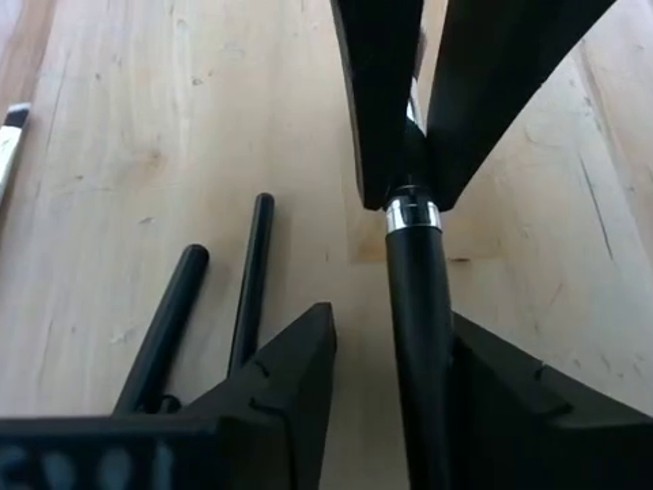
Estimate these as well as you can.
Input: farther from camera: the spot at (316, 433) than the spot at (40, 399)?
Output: No
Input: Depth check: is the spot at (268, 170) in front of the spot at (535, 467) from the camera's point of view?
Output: No
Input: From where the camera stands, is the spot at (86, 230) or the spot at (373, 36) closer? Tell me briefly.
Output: The spot at (373, 36) sits closer.
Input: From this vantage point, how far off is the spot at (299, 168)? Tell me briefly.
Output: I'd estimate 13.9 cm.
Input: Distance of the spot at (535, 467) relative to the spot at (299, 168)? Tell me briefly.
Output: Best guess: 10.4 cm.
